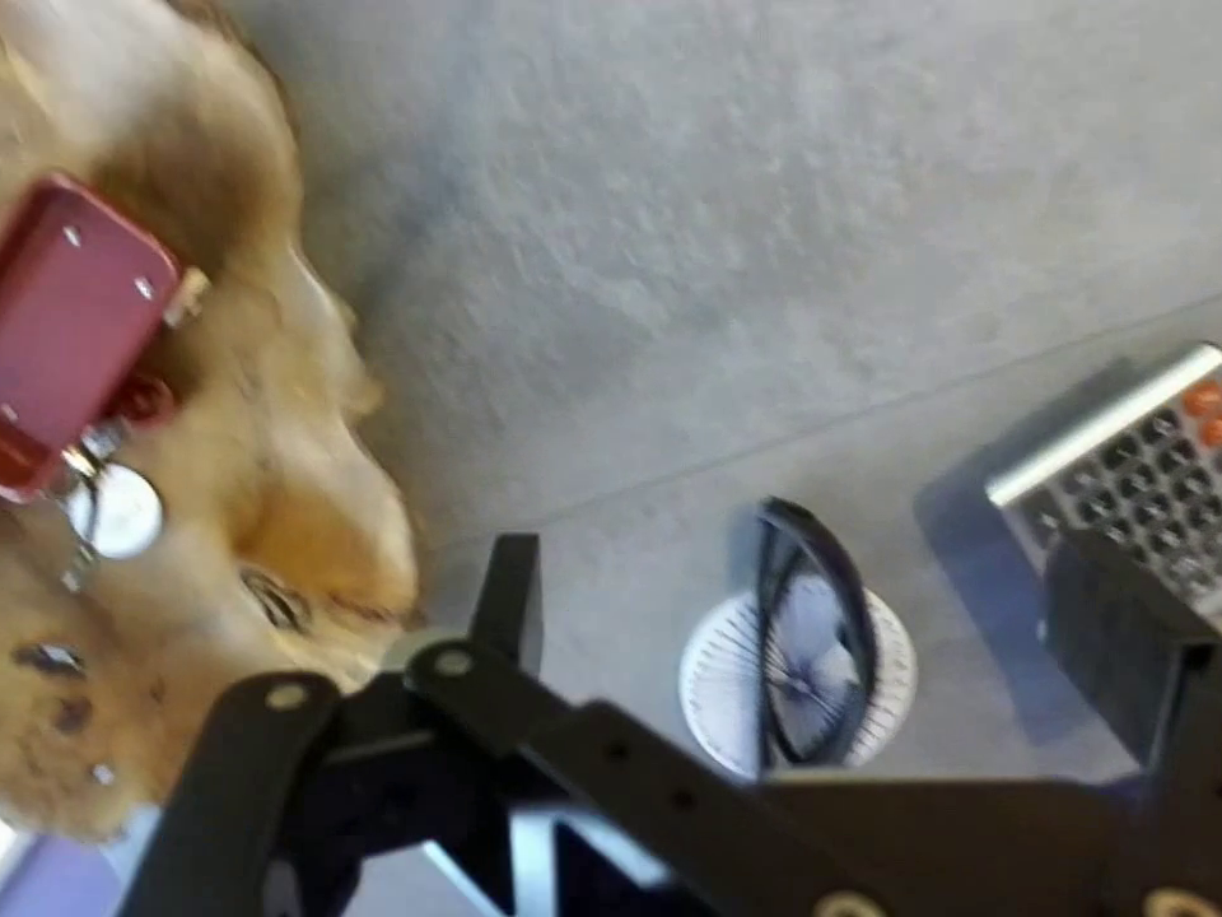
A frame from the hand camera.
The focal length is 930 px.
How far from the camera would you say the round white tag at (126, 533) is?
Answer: Roughly 357 mm from the viewpoint.
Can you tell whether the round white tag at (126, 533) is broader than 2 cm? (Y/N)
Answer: Y
